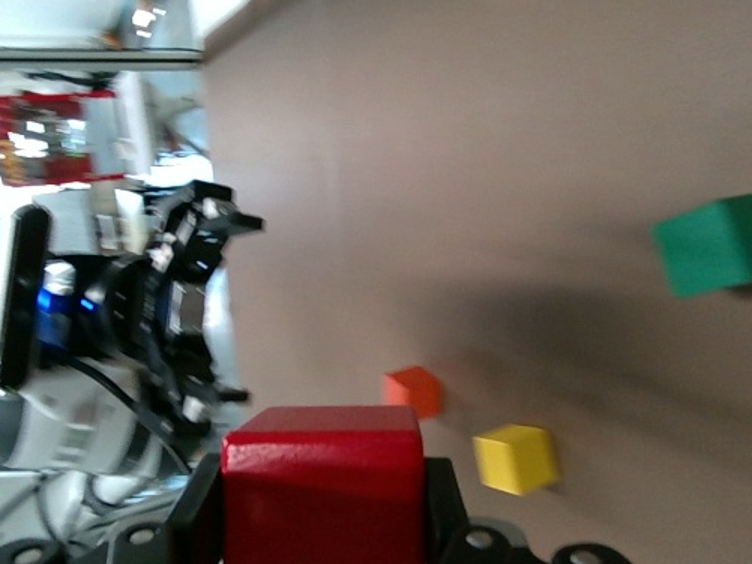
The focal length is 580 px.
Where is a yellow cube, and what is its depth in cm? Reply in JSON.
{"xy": [515, 458], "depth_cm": 54.3}
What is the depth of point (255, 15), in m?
1.068
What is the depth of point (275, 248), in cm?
118.3
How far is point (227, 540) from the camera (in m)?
0.140
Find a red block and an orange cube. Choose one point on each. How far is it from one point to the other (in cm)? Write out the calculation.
Red block: pixel (323, 515), depth ≈ 13.9 cm
Orange cube: pixel (413, 393), depth ≈ 69.5 cm
Difference in the image plane ≈ 10.4 cm
Depth difference = 69.5 − 13.9 = 55.6 cm
Distance = √(difference in the image plane² + depth difference²) = √(10.4² + 55.6²) = 56.6 cm
